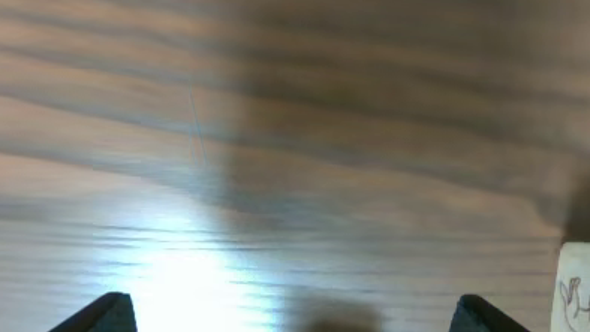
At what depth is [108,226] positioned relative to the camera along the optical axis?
0.472 feet

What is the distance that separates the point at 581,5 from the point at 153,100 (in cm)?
12.2

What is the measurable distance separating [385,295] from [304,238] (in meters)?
0.03

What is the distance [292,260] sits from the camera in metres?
0.14

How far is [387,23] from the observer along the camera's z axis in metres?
0.13

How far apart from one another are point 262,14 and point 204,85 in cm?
2.6

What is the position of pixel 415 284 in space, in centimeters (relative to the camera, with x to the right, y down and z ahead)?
(3.5, 3.5, 14.4)

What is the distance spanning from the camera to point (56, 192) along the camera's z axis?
0.14 m

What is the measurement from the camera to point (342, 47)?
135 mm

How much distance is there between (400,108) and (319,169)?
0.03 metres

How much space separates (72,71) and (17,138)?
0.086 feet

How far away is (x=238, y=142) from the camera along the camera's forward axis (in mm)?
139

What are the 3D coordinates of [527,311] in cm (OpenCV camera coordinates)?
(6.8, 4.3, 14.5)

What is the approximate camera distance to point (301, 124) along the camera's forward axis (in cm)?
13.8

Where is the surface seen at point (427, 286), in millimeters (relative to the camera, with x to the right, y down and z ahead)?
(39, 35, 144)

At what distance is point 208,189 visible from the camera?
0.14 metres

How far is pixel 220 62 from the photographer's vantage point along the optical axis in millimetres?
136

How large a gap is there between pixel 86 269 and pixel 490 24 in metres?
0.14
